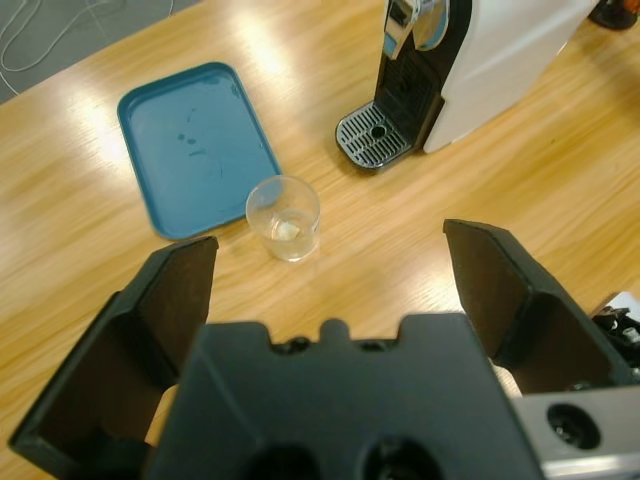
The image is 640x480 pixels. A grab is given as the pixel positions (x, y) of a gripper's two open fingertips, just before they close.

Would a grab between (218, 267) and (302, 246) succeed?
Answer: No

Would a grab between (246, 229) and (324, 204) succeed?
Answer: Yes

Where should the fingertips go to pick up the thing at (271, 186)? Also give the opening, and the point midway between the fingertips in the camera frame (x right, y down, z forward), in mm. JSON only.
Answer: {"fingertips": [[245, 228], [325, 204]], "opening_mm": 90, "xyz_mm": [-44, -47, 322]}

